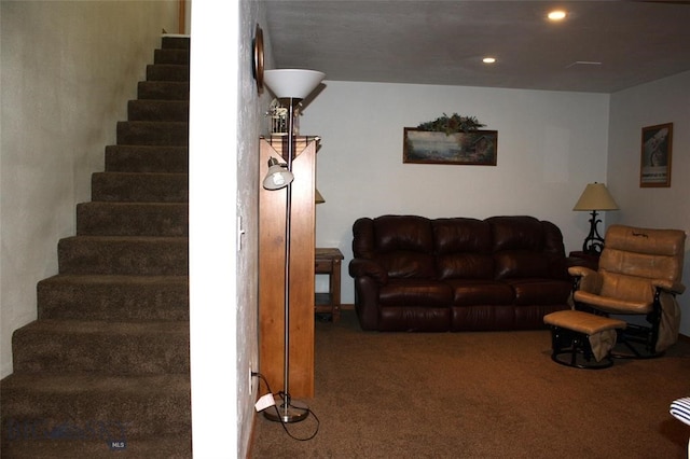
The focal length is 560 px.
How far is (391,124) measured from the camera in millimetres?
5965

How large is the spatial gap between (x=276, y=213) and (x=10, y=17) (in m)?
1.57

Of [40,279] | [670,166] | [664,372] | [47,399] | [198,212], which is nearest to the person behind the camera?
[198,212]

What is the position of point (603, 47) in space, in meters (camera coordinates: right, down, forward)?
(2.00, -1.41, 4.33)

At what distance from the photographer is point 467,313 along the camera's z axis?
16.4 ft

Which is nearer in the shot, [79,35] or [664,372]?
[79,35]

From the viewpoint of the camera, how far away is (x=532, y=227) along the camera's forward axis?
19.0 ft

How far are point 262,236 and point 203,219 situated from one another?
129 centimetres

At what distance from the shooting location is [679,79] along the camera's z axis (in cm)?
513

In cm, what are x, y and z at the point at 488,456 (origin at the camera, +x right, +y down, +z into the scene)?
(69, 108, 266)

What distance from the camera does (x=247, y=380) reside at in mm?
2604

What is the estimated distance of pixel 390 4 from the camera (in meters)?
3.42

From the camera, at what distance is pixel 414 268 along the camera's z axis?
534cm

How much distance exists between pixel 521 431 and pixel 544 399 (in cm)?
55

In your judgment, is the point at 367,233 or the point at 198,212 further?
the point at 367,233

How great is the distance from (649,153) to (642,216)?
629 mm

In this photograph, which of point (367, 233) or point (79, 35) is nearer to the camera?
point (79, 35)

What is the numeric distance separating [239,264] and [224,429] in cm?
61

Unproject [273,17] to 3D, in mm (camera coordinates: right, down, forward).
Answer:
(-476, -1405, 3705)

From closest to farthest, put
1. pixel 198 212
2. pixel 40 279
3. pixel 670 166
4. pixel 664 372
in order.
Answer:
pixel 198 212
pixel 40 279
pixel 664 372
pixel 670 166

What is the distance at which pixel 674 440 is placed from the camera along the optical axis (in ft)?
9.47

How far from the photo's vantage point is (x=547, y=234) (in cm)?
580

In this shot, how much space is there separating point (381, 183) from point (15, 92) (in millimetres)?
3955
